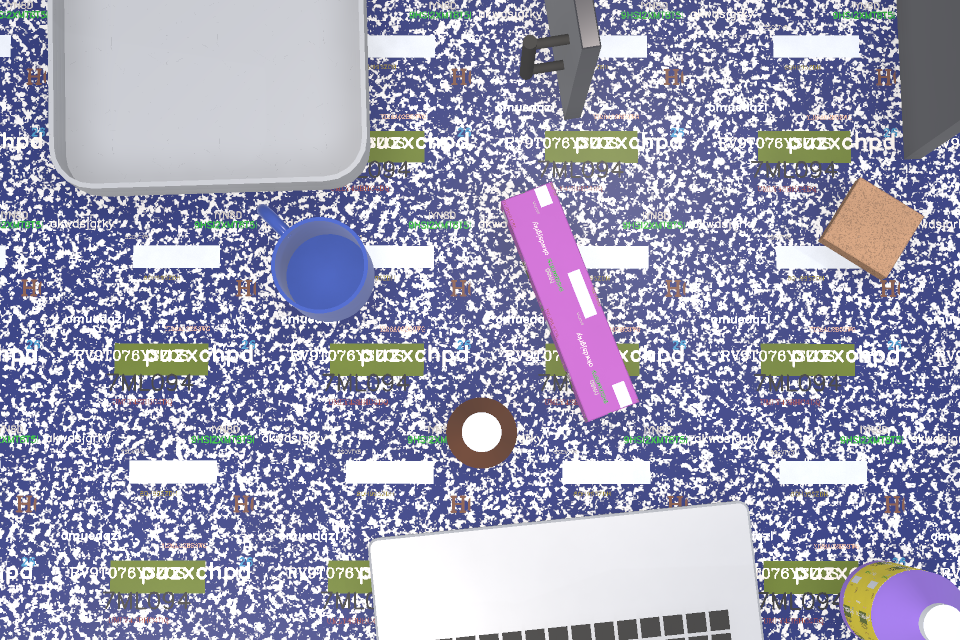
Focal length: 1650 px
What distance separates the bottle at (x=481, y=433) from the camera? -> 1.24m from the camera.
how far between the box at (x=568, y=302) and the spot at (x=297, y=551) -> Around 0.31m.
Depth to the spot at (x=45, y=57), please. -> The depth is 1.41m.
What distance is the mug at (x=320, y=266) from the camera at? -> That's 1.39m.
